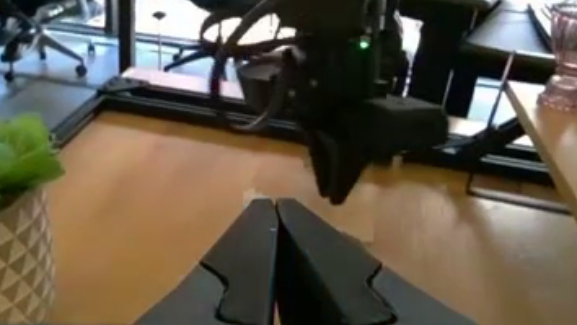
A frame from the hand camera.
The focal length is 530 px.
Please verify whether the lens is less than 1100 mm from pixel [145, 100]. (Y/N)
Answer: Y
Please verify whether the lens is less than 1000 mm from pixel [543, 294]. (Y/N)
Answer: Y
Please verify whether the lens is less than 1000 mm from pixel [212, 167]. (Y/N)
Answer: Y
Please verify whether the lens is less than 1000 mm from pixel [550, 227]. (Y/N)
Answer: Y
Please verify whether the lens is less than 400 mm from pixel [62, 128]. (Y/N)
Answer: N
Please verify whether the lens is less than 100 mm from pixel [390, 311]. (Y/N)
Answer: Y
